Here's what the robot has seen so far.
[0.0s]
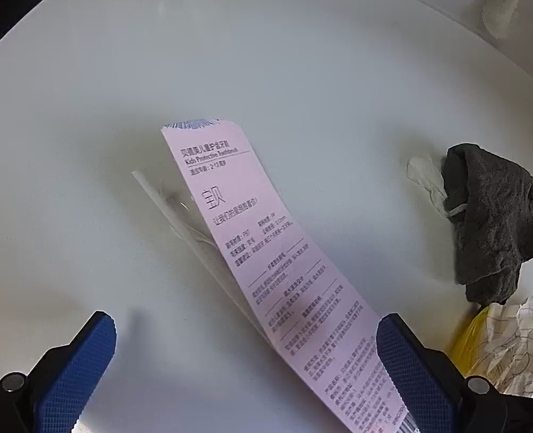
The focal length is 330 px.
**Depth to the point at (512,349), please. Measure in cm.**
11.3 cm.

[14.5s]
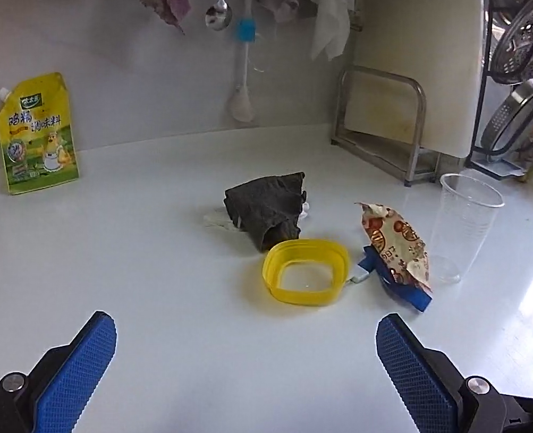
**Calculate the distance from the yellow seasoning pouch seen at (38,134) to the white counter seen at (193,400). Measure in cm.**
45.0 cm.

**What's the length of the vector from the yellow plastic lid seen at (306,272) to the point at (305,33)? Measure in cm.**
45.2 cm.

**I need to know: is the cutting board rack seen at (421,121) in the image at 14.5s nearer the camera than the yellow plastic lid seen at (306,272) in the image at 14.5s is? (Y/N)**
N.

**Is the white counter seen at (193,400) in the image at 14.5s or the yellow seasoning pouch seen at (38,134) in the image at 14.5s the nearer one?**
The white counter.

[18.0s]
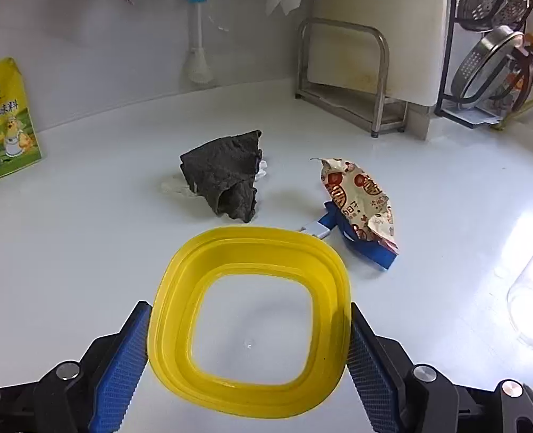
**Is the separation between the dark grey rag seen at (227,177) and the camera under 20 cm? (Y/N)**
N.

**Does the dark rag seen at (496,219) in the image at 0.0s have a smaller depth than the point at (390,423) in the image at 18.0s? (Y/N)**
N.

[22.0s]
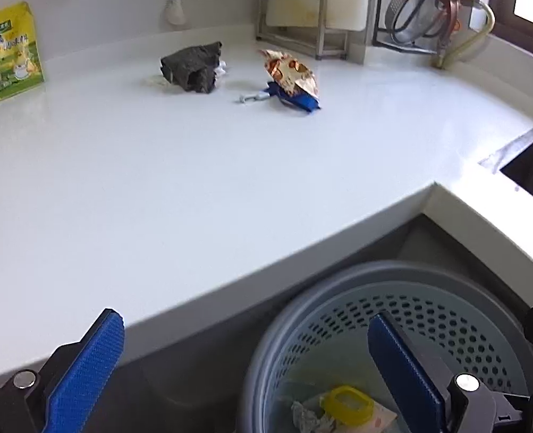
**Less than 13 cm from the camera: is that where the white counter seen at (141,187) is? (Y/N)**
N.

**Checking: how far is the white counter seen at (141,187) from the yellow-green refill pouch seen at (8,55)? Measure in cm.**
49.0 cm.

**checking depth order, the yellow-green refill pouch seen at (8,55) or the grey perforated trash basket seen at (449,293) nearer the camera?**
The grey perforated trash basket.

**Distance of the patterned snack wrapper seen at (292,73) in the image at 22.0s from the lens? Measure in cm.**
39.1 cm.

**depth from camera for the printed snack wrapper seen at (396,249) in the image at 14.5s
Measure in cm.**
29.9 cm.

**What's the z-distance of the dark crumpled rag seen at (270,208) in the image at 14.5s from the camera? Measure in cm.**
32.8 cm.

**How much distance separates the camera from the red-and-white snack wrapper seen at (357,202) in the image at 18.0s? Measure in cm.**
29.8 cm.

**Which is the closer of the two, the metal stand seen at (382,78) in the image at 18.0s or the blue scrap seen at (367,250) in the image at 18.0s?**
The blue scrap.

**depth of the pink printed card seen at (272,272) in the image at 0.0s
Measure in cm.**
13.2 cm.

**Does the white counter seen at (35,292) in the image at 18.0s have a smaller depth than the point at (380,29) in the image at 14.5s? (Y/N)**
Y.

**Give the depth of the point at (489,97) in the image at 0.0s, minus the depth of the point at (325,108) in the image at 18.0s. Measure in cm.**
-27.1 cm.

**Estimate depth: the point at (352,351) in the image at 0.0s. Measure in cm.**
13.1 cm.

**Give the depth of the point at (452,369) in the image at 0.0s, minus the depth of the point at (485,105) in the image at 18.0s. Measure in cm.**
-45.1 cm.

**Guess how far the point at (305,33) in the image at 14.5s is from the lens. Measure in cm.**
52.7 cm.

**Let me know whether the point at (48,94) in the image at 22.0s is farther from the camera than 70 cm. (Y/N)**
N.

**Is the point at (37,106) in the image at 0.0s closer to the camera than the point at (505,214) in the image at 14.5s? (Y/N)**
Y.

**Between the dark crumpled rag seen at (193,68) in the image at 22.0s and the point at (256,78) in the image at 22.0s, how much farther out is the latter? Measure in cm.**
7.2 cm.

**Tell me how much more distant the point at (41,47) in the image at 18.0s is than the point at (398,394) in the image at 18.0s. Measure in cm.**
28.6 cm.

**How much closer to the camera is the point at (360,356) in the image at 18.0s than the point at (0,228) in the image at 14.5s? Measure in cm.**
22.7 cm.

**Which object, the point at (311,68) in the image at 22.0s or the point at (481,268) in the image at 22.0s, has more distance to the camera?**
The point at (311,68) in the image at 22.0s.

